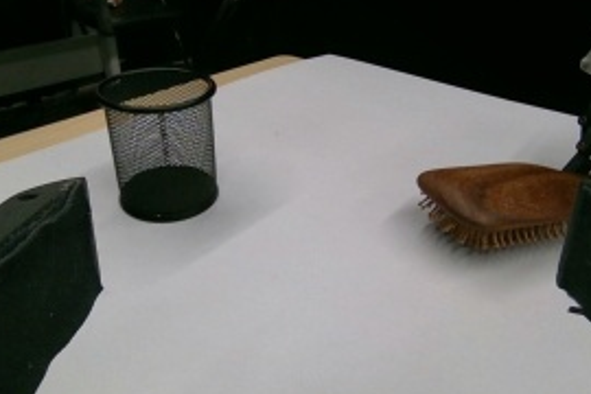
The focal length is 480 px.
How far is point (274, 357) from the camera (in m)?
0.27
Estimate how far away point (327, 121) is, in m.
0.56
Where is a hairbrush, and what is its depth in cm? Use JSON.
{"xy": [500, 200], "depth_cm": 34.7}
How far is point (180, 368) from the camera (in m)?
0.26
